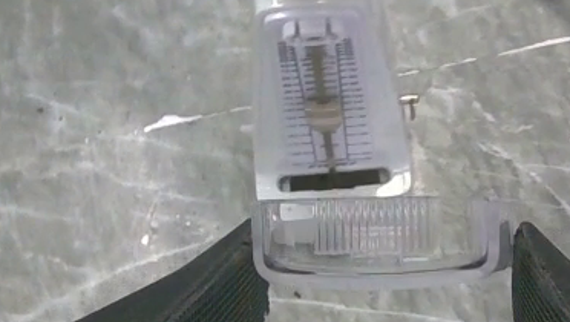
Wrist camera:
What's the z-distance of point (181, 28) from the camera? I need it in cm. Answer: 45.3
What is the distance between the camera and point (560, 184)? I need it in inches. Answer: 15.5
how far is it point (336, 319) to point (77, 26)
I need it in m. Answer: 0.251
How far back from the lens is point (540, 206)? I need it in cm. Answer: 39.1
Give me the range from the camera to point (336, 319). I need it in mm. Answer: 388
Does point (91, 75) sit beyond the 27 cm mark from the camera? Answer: yes
